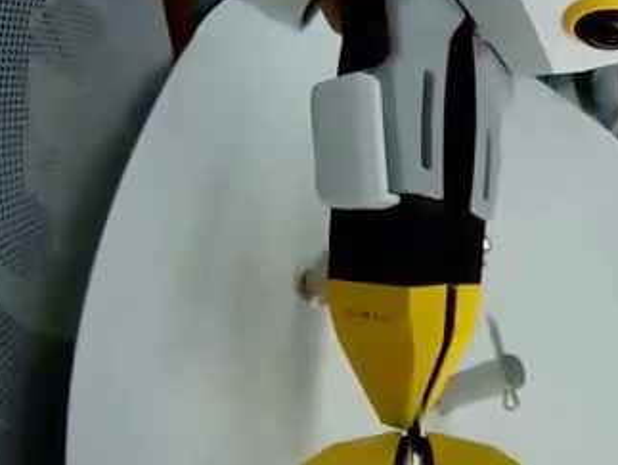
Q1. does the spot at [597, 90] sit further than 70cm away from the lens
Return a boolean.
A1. true

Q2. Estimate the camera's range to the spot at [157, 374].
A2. 17.8cm

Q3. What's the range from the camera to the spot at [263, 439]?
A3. 17.9cm

